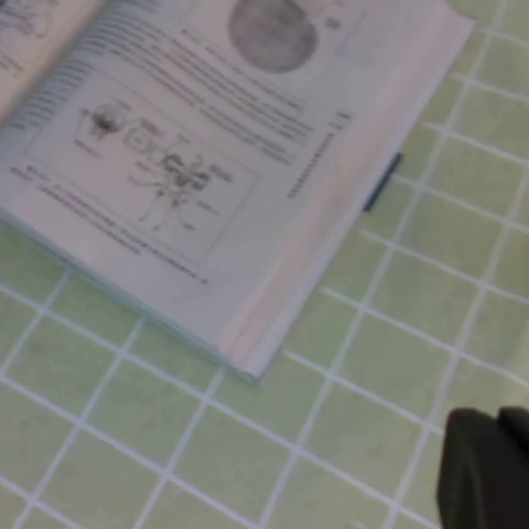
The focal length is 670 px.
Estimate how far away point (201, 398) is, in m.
0.323
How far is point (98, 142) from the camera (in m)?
0.355
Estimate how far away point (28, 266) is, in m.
0.355
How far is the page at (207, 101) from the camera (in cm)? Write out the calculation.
Physical size: about 15.8 cm
Endpoints: (93, 29), (326, 177)
Apparent size = sqrt((326 - 93)^2 + (177 - 29)^2) = 276 px
Distance from the camera = focal length * physical size / apparent size = 670 * 15.8 / 276 = 38.4 cm
